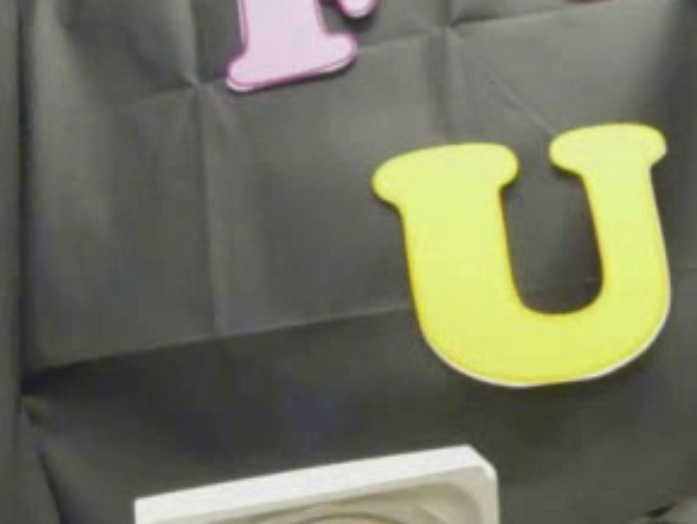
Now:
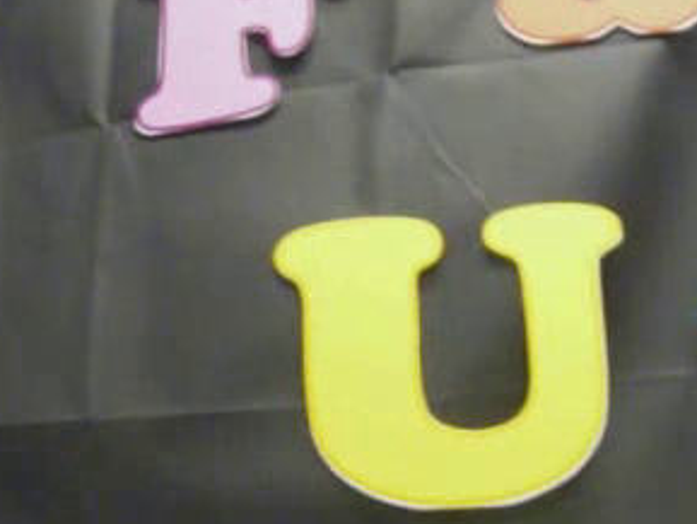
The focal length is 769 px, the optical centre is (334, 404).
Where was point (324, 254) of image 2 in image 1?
[417, 178]
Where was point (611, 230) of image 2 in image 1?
[657, 145]
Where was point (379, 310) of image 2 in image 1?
[470, 221]
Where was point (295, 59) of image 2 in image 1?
[365, 19]
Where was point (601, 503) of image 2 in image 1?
[671, 374]
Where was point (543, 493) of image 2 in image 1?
[623, 366]
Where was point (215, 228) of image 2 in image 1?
[312, 166]
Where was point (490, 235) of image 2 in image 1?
[556, 154]
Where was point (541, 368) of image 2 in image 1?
[611, 261]
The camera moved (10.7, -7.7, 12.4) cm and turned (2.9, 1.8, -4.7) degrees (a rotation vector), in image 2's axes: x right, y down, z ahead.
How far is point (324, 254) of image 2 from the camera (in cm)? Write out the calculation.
In image 1: (417, 178)
Lens distortion: too large to triangulate
Depth ~ 81.8 cm
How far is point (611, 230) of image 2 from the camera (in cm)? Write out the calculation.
In image 1: (657, 145)
Lens distortion: too large to triangulate
Depth ~ 75.6 cm
